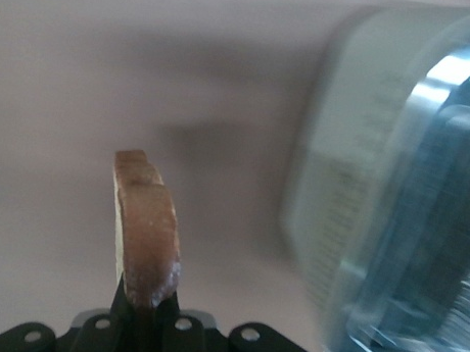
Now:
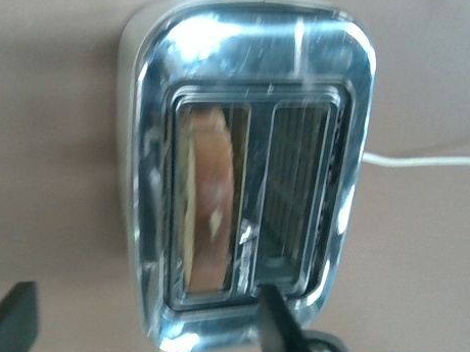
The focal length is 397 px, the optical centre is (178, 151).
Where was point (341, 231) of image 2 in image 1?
out of view
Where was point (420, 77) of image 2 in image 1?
out of view
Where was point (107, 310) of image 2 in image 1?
[246, 317]
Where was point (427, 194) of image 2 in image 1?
out of view
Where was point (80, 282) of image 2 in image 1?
[228, 280]
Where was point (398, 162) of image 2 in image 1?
out of view
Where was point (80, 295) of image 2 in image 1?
[224, 293]
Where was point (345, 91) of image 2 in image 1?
out of view
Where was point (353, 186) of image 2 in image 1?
out of view
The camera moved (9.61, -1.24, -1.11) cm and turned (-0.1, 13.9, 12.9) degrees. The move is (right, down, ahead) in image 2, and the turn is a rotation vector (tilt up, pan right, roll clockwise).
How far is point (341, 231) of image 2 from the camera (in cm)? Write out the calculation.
Same point in image 1: out of view, so can't triangulate
Depth by eye ≈ 28.3 cm
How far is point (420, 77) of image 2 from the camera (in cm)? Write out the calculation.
Same point in image 1: out of view, so can't triangulate
Depth by eye ≈ 45.8 cm
